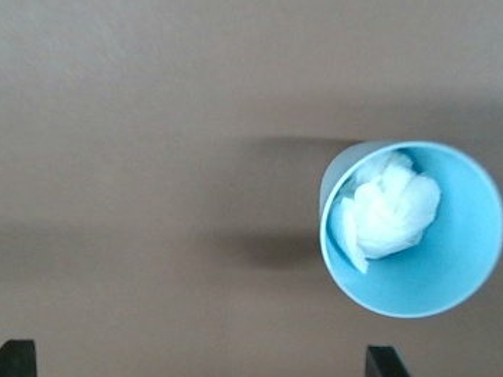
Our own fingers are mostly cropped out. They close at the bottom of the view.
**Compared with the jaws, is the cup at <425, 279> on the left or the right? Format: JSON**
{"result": "right"}

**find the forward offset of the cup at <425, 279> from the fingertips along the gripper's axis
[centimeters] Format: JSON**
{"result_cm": 10.1}

